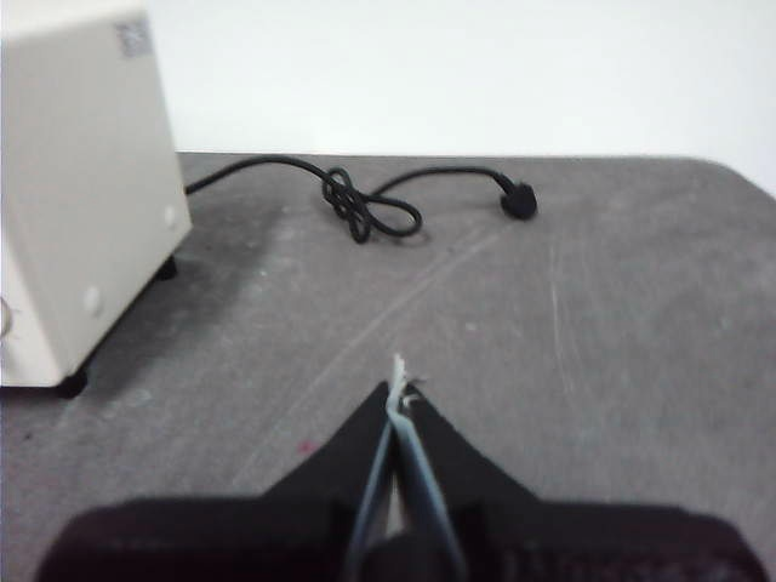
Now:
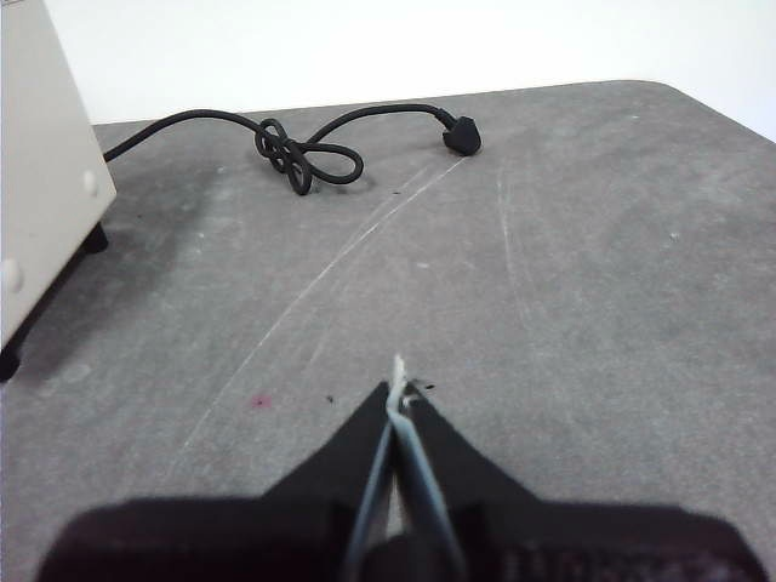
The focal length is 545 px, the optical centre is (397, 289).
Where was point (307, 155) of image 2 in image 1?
[368, 205]
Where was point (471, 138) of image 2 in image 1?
[527, 205]
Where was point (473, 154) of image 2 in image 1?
[528, 219]
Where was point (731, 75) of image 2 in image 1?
out of view
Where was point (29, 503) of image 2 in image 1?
hidden
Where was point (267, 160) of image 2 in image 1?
[330, 206]
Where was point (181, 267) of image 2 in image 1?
[242, 303]
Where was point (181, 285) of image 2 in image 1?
[240, 321]
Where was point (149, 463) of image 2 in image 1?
hidden
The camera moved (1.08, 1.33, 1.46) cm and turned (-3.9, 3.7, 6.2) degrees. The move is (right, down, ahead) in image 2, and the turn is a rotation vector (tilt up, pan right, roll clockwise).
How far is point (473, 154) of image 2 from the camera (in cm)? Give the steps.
In image 1: (528, 219)
Lens distortion: small
With the camera's turn undone = (528, 219) rotated by (3.9, -3.7, -6.2) degrees = (482, 170)
Disparity in y = 170 - 154 = 16 px
Pixels from centre = 170 - 289 = -119 px
Depth = (focal length × move down - pixels from centre × move ahead) / disparity = (545 × 1.33 - (-119) × 1.46) / 16 = (724.85 - (-173.74)) / 16 = 898.59 / 16 = 56.2 cm
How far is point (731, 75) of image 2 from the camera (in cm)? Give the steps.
In image 1: out of view, so can't triangulate
Depth by eye ≈ 71.9 cm
